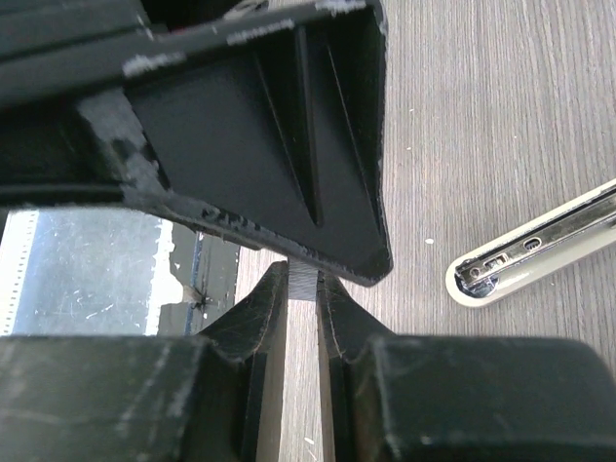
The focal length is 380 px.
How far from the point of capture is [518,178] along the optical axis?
26.7 cm

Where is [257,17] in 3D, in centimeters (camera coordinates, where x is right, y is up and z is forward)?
(-0.9, 3.8, 6.8)

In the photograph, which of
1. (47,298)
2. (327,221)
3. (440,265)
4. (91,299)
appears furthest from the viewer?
(47,298)

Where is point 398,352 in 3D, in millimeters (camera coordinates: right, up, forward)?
(8, -11, 34)

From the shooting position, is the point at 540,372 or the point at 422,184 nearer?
the point at 540,372

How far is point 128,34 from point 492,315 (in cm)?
26.6

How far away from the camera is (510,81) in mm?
283

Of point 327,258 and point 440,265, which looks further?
point 440,265

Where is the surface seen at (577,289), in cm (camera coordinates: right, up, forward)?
(16.8, -3.7, 23.5)

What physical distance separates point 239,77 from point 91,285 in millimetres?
520

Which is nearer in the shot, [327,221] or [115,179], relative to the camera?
[115,179]

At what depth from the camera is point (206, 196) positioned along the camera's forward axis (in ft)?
0.26

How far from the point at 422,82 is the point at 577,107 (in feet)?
0.38

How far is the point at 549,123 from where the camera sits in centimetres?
26.3

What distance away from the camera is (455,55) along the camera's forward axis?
12.23 inches

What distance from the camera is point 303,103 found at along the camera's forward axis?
8.2 centimetres

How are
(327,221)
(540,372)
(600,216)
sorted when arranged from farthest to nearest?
(600,216), (327,221), (540,372)

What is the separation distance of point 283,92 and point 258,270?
0.974ft

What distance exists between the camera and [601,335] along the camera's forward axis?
22.4 cm

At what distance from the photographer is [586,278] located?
0.768 feet

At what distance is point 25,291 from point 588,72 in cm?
75.2

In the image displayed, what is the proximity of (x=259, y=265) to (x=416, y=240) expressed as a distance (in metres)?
0.15

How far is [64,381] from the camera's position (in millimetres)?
31
